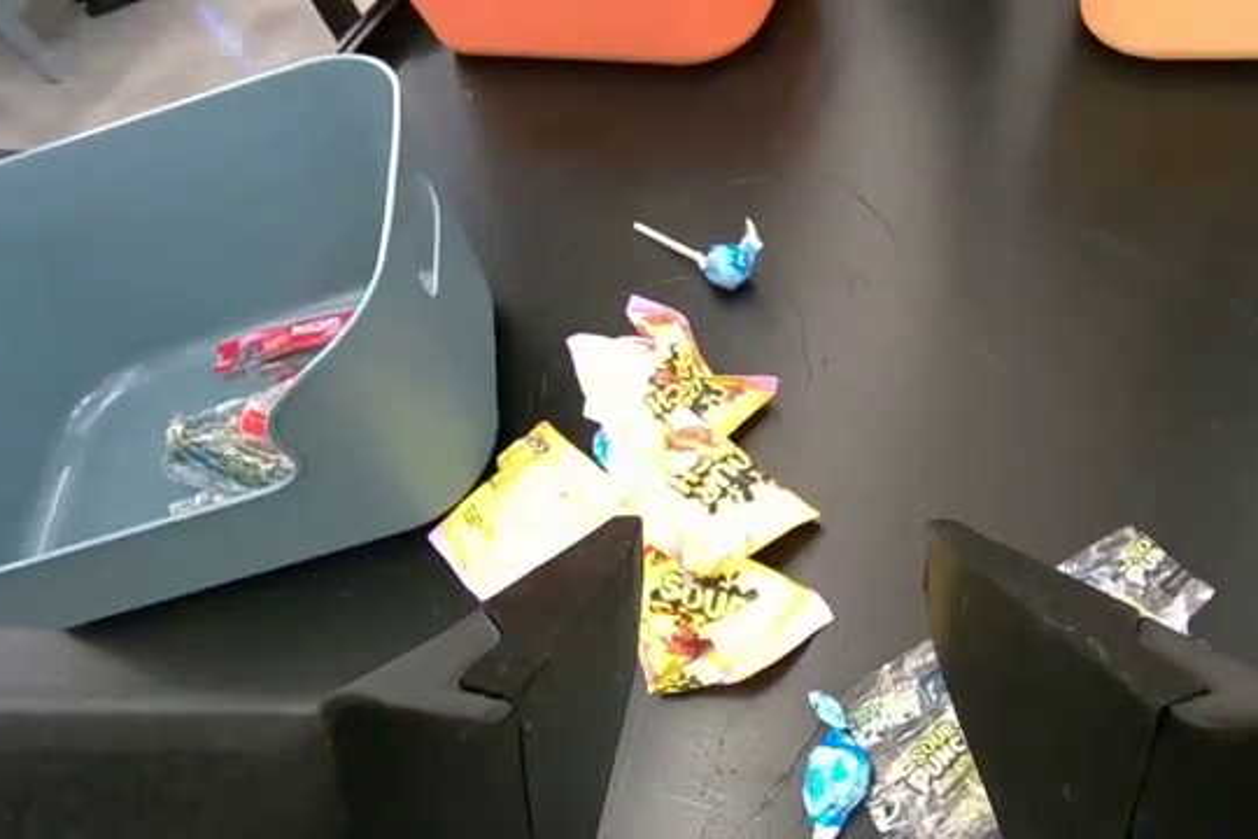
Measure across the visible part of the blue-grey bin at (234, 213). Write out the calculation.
Actual span ≈ 20.6 cm
Edge pixels: (130, 119), (259, 571)
Span in the image = sqrt((259 - 130)^2 + (571 - 119)^2) = 470 px
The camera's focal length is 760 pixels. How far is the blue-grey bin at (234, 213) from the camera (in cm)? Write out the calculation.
Distance = focal length * actual span / span in the image = 760 * 20.6 / 470 = 33.3 cm
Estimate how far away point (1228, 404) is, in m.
0.283
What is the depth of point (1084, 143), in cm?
36.6
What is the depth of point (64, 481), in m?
0.389
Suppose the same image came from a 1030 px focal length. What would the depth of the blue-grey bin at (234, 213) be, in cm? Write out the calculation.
Distance = focal length * actual span / span in the image = 1030 * 20.6 / 470 = 45.1 cm
